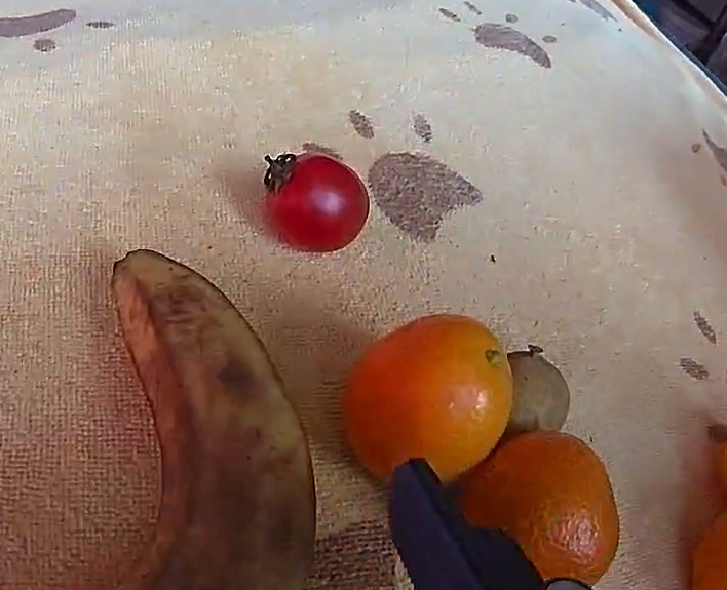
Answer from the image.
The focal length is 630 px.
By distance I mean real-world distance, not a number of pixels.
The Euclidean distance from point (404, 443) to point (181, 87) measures 15.3 centimeters.
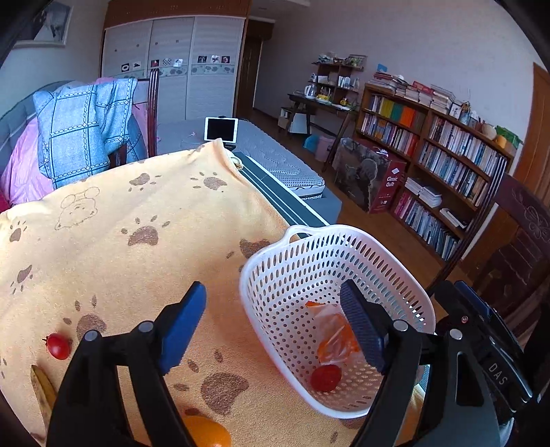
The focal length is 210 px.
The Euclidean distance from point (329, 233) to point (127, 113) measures 69.2 centimeters.
